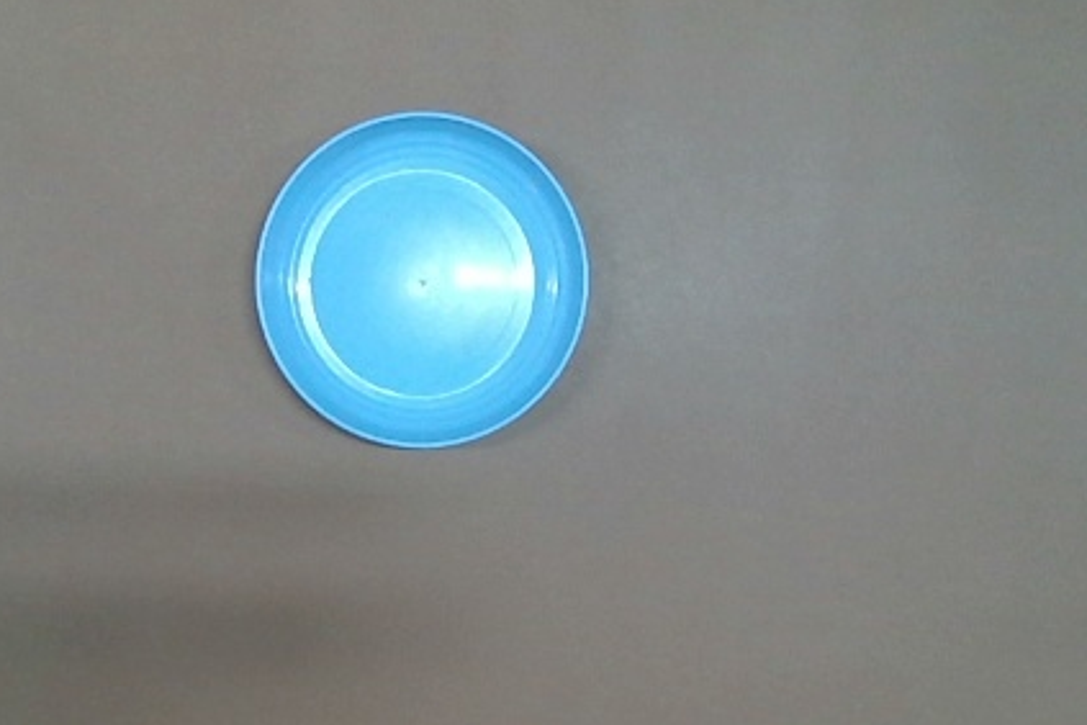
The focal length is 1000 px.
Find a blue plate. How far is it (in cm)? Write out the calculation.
Position in the image: (425, 253)
Opposite edges: (422, 114), (422, 446)
Span in the image = 446 - 114 = 332 px
True span ≈ 19.7 cm
Depth = focal length · true span / span in the image = 1000 · 19.7 / 332 = 59.3 cm
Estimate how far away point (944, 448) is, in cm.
60.9
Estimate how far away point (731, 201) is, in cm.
60.3
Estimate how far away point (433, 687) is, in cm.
63.3
